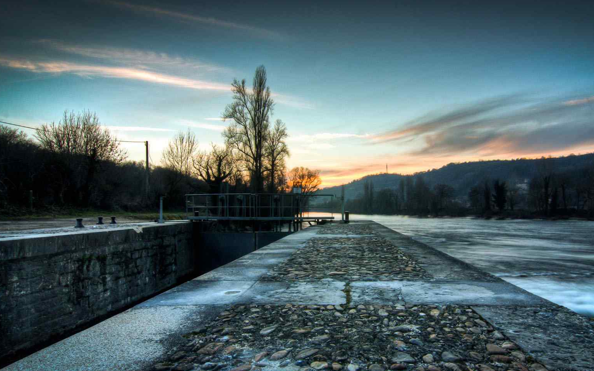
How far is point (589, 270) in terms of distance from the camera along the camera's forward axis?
30.4ft

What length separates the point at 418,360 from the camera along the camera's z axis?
2054 mm

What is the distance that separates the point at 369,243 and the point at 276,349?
22.3 feet

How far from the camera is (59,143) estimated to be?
2292 centimetres

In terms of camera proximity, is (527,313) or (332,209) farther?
(332,209)

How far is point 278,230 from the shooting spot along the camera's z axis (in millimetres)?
18766

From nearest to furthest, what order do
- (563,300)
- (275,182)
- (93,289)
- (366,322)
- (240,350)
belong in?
(240,350)
(366,322)
(563,300)
(93,289)
(275,182)

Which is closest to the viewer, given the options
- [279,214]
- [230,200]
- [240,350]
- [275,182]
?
[240,350]

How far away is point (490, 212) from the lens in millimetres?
68164

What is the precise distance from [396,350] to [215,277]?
3.09 metres

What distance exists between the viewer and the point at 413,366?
6.52 ft

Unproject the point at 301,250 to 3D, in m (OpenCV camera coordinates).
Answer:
(0.11, 1.47, 7.40)

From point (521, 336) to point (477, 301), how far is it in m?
0.88

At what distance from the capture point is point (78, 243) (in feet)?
22.8

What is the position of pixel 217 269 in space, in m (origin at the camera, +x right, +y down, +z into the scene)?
(-1.30, 1.36, 5.38)

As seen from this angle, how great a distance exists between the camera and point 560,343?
88.5 inches

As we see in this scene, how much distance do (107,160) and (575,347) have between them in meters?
27.4

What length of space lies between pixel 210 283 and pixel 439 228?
31868 millimetres

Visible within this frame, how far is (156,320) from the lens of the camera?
9.34 feet

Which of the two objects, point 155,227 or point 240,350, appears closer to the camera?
point 240,350

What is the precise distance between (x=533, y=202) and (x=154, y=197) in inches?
2751

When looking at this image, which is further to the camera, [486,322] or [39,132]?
[39,132]

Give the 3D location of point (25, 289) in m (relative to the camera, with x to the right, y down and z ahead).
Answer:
(-4.54, 1.75, 5.65)
